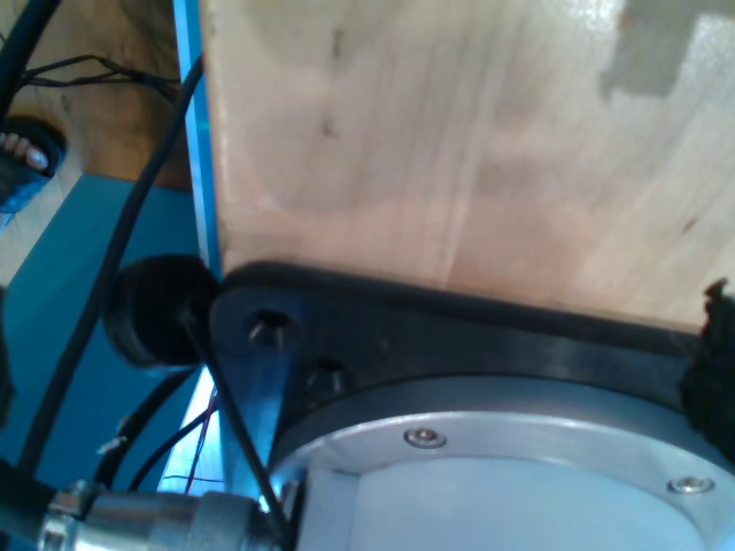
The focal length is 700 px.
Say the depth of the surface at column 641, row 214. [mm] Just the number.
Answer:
115
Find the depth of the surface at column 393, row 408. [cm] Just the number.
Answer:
13.6
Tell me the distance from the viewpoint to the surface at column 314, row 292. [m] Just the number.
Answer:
0.133
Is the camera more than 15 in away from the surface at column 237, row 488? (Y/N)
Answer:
N
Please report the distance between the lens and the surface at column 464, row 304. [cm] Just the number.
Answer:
13.3
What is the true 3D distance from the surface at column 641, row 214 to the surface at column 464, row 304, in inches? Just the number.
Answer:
1.4
